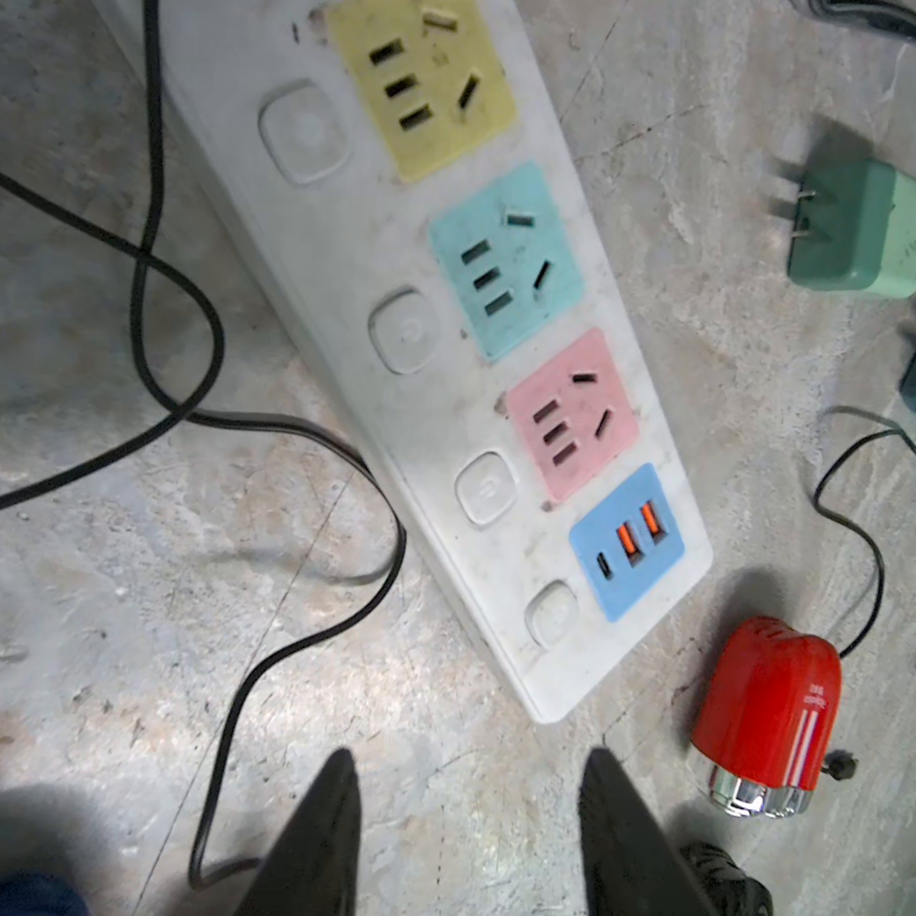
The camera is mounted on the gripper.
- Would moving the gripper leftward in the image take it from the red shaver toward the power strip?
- Yes.
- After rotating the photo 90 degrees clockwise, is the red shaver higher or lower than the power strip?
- Lower.
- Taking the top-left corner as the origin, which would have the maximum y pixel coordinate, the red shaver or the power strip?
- The red shaver.
